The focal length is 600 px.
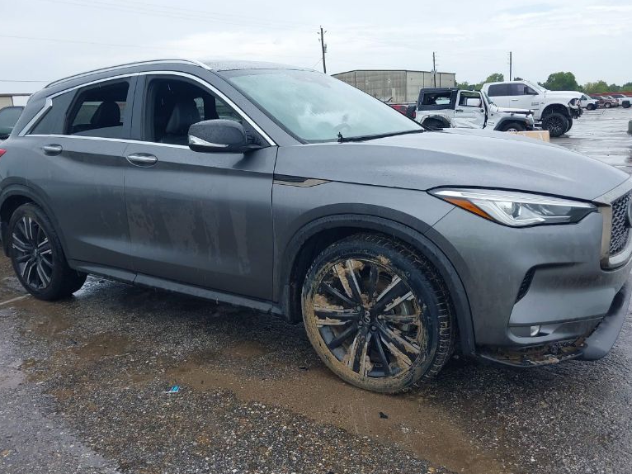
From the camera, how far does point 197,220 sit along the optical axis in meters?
3.51

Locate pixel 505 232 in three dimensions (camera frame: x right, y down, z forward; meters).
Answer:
(0.80, -0.02, 2.59)

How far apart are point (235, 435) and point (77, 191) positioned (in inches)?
87.9

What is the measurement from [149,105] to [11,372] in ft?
6.02

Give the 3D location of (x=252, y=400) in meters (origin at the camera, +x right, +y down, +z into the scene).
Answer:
(-0.32, 0.83, 3.10)

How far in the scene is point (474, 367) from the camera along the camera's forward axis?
339cm

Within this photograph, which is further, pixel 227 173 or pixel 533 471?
pixel 227 173

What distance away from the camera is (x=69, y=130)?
437cm

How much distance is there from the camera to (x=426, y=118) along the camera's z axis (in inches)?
673

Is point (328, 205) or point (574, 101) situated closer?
point (328, 205)

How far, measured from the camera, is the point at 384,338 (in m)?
2.98

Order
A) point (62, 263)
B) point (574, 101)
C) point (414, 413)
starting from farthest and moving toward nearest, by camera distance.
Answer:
point (574, 101)
point (62, 263)
point (414, 413)

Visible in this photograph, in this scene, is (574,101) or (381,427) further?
(574,101)

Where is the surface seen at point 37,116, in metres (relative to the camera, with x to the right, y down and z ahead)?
(-2.14, -0.93, 4.60)

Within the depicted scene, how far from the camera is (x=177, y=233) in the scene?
11.9 feet

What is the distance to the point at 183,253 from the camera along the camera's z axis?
11.9 feet

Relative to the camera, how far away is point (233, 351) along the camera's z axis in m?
3.73

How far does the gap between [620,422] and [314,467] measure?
4.63 ft

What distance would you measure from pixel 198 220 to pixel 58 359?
4.08 ft

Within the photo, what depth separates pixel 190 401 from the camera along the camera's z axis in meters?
3.10

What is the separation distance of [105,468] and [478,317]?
1.73 metres

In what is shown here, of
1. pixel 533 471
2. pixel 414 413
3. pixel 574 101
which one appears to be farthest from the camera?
pixel 574 101

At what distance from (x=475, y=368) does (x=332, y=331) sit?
0.85 m
